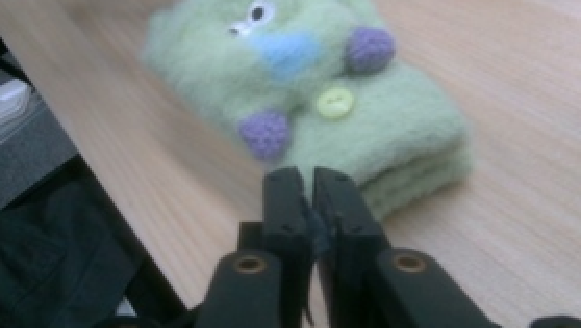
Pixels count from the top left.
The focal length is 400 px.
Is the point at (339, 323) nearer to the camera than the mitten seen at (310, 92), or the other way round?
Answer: the point at (339, 323)
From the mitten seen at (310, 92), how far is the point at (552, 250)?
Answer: 90 mm
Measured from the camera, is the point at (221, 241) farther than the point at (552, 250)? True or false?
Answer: true
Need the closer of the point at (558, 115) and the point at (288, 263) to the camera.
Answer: the point at (288, 263)
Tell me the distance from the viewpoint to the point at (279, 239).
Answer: 71 mm
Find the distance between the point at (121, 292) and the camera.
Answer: 249 mm
